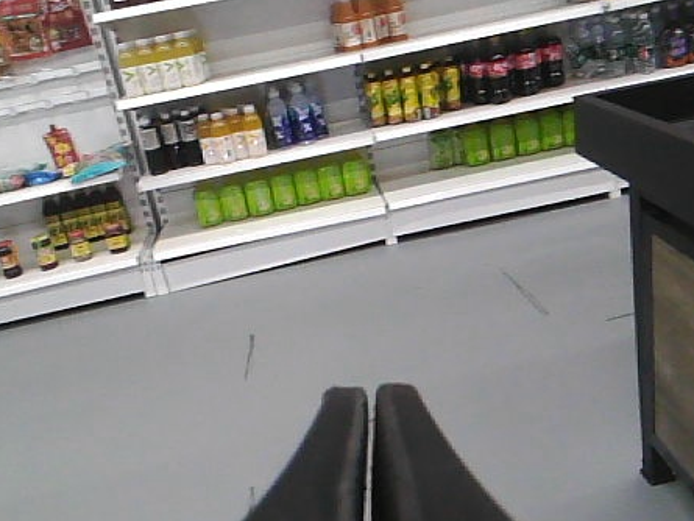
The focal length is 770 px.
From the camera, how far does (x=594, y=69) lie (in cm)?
301.7

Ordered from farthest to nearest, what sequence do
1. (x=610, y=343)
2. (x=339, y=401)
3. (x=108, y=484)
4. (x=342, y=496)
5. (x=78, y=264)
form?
(x=78, y=264), (x=610, y=343), (x=108, y=484), (x=339, y=401), (x=342, y=496)

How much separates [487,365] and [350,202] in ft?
3.931

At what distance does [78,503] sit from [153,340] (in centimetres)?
80.3

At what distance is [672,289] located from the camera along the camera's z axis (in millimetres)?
1199

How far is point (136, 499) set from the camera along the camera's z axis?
1.717 m

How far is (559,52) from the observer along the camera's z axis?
293.1 centimetres

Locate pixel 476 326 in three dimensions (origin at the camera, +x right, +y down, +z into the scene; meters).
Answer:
(0.364, 0.188, 2.166)

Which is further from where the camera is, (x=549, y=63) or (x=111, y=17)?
(x=549, y=63)

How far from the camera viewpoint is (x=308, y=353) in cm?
221.1

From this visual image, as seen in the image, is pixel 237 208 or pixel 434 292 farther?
pixel 237 208

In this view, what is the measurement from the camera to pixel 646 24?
2.845m

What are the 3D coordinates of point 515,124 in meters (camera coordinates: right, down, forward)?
(0.665, -0.539, 3.027)

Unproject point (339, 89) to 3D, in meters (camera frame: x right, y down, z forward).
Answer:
(-0.032, -0.682, 3.070)

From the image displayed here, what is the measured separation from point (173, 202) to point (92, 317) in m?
0.610

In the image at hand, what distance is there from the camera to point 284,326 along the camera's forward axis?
241.0 centimetres

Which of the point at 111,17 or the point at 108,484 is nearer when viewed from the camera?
the point at 108,484

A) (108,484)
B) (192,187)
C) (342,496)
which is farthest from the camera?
(192,187)

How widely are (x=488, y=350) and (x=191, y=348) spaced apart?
3.051 ft

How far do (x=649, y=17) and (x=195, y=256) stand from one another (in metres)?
1.915

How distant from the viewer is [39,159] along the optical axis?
3.067 meters

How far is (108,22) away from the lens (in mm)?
2825

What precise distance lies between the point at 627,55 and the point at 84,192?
7.067ft
